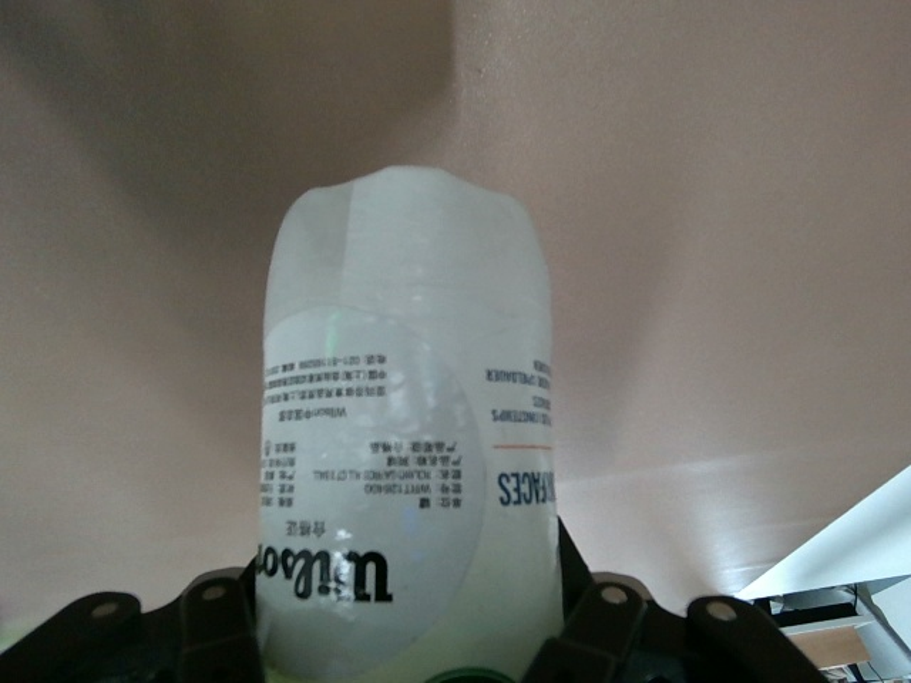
[request] Give the straight-line distance between the can near column 404, row 426 and the tool tip.
[reply] Around 78 mm.
